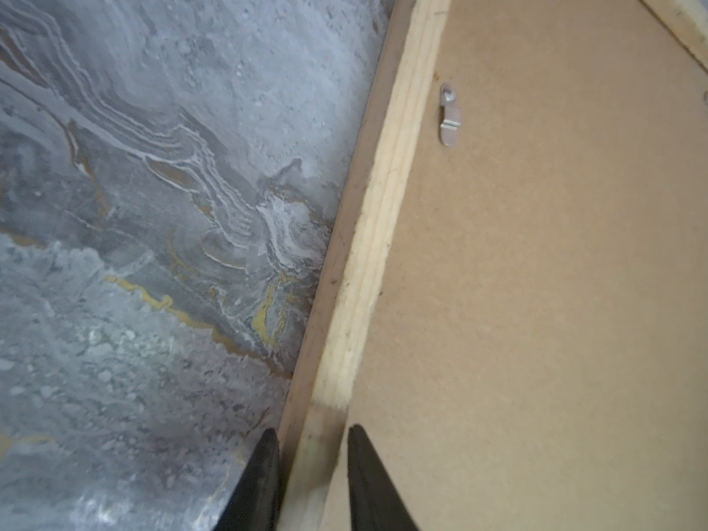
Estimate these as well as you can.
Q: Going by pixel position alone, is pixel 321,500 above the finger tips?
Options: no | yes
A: no
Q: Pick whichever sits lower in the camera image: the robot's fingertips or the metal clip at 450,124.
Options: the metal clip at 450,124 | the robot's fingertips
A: the robot's fingertips
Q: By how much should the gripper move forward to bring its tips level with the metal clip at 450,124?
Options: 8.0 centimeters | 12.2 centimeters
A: 8.0 centimeters
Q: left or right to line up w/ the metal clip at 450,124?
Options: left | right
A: right
